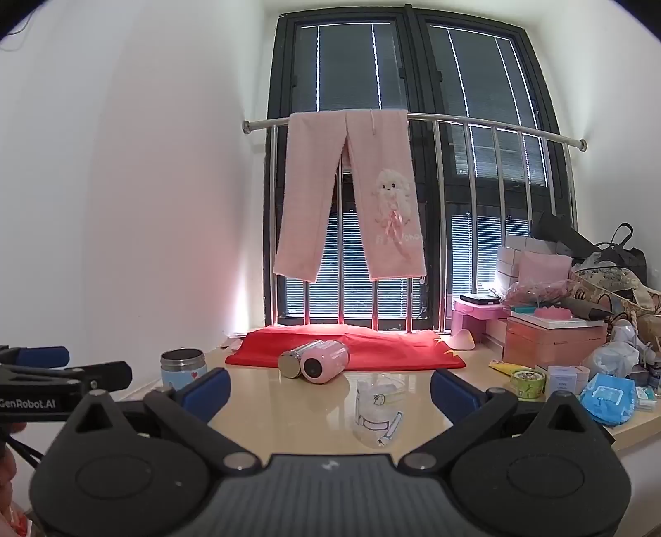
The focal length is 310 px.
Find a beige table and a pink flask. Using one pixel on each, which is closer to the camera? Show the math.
Beige table: pixel (288, 409), depth ≈ 53.4 cm
Pink flask: pixel (324, 361), depth ≈ 64.8 cm
Depths: 53.4 < 64.8
Closer: beige table
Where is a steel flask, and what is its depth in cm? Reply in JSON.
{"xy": [296, 359], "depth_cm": 68.9}
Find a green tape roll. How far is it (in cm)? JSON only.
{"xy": [527, 382], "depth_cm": 50.4}
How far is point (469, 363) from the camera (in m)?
0.761
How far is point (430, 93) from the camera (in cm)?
112.8
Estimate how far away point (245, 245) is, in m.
1.222
